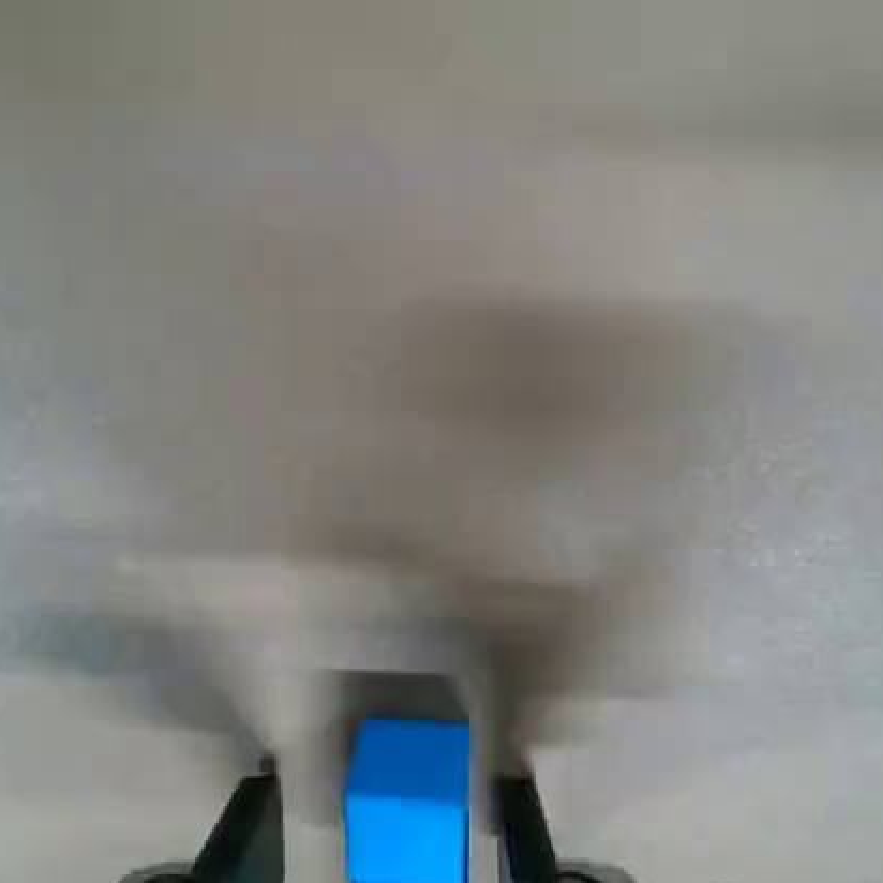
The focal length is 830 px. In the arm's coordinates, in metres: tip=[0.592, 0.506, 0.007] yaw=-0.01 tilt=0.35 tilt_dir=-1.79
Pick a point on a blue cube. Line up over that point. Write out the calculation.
Blue cube: pixel (408, 798)
Spot straight below the gripper: (392, 808)
Error right in the image ≈ 0.006 m
Error up in the image ≈ 0.023 m
Image right, in the arm's axes = (cos(yaw), sin(yaw)) = (cos(-0.01), sin(-0.01)) = (1.000, -0.010)
Image up, in the arm's axes = (-sin(yaw), cos(yaw)) = (0.010, 1.000)
Move = error right * image right + error up * image up = 0.006 * (1.000, -0.010) + 0.023 * (0.010, 1.000) = (0.006, 0.023) m
Target = tip + move = (0.592, 0.506) + (0.006, 0.023) = (0.598, 0.529) m
Distance to move = sqrt(0.006^2 + 0.023^2) = 0.024 m
Lined up to begin with (within 0.02 m)? 0.024 >= 0.02, so no
